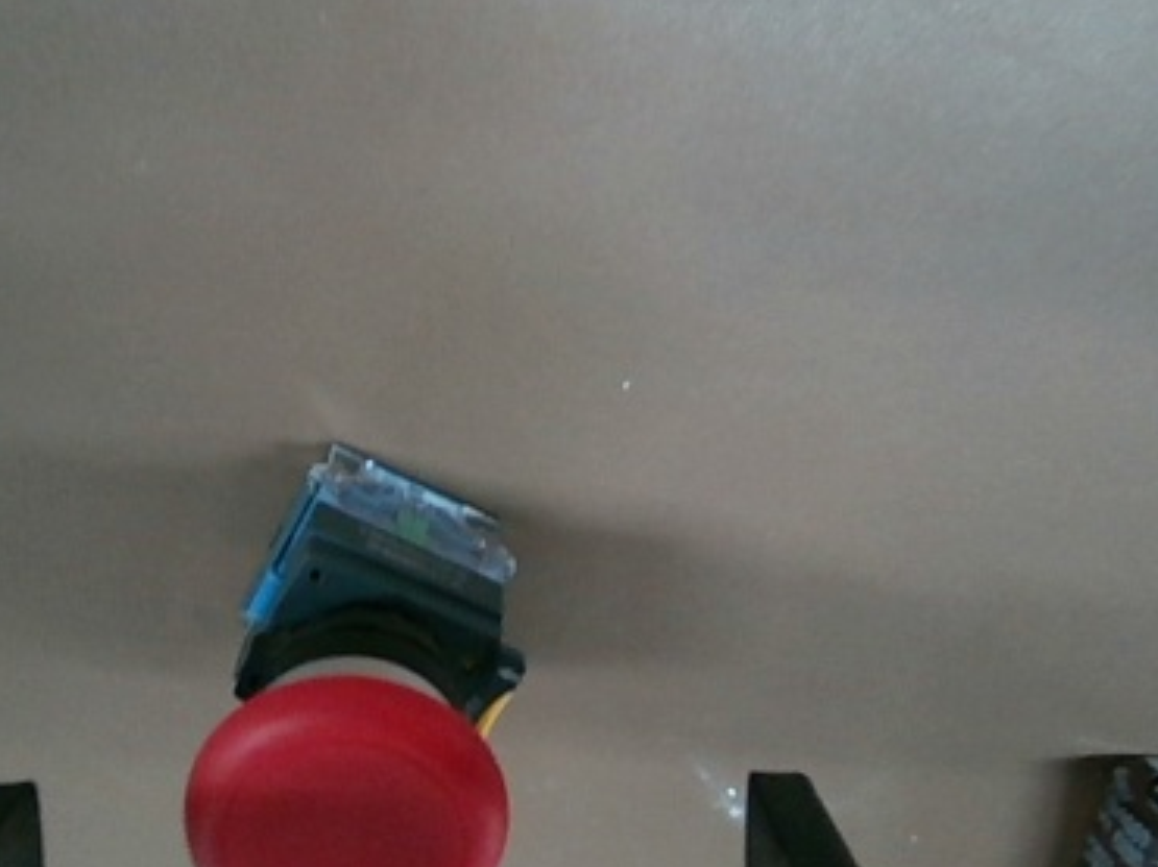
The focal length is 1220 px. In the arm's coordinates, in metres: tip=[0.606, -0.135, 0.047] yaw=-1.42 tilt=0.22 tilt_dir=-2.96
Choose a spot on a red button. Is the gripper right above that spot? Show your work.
Red button: pixel (345, 796)
Spot straight below the gripper: (399, 807)
Error right in the picture ≈ -0.004 m
Error up in the picture ≈ 0.018 m
Picture right, in the arm's axes = (cos(yaw), sin(yaw)) = (cos(-1.42), sin(-1.42)) = (0.150, -0.989)
Picture up, in the arm's axes = (-sin(yaw), cos(yaw)) = (0.989, 0.150)
Move = error right * picture right + error up * picture up = -0.004 * (0.150, -0.989) + 0.018 * (0.989, 0.150) = (0.017, 0.007) m
Target = tip + move = (0.606, -0.135) + (0.017, 0.007) = (0.623, -0.128) m
Length of the move = sqrt(0.017^2 + 0.007^2) = 0.018 m
Lined up (within 0.02 m)? 0.018 < 0.02, so yes
